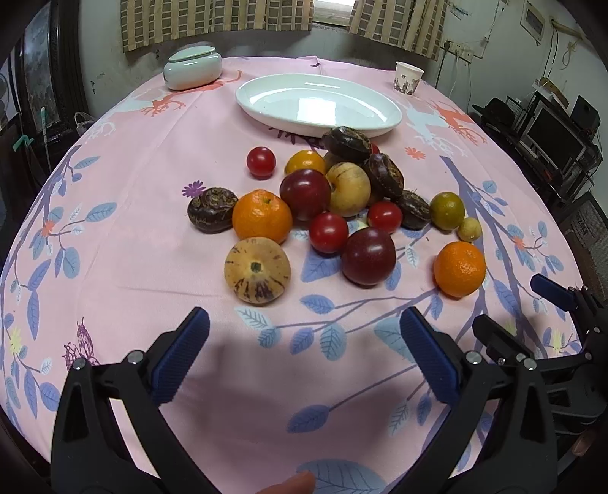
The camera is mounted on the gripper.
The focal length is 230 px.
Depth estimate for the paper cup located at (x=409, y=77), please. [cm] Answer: 41.0 cm.
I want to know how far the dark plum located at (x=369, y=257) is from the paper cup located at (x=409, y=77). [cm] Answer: 52.0 cm.
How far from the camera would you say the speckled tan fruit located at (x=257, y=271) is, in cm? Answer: 13.5 cm.
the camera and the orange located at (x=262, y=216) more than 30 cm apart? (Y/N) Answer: N.
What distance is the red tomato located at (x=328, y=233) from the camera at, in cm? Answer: 16.5 cm.
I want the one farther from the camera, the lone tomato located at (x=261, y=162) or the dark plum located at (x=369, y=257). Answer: The lone tomato.
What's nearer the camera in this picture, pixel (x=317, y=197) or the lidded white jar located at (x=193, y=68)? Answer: Pixel (x=317, y=197).
